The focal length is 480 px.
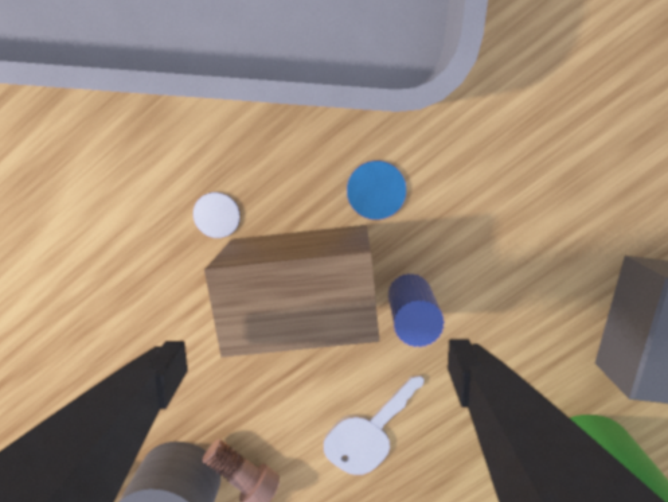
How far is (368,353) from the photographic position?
0.708 ft

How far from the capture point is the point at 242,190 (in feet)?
0.642

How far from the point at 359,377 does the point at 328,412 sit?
0.91 inches

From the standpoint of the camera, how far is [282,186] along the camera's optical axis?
0.195m

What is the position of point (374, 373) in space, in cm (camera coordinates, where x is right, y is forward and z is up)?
(1.8, 21.9, -5.5)

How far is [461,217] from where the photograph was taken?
0.196 meters

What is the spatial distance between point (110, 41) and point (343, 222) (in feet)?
0.370

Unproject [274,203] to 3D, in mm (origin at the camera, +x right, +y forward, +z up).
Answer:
(-24, 197, 20)

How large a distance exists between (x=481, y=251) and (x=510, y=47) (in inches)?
3.20

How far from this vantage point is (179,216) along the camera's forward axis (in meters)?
0.200

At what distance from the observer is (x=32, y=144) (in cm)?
19.3

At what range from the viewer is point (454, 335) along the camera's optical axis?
212 mm

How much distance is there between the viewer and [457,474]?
233 millimetres

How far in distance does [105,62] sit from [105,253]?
7.8 centimetres
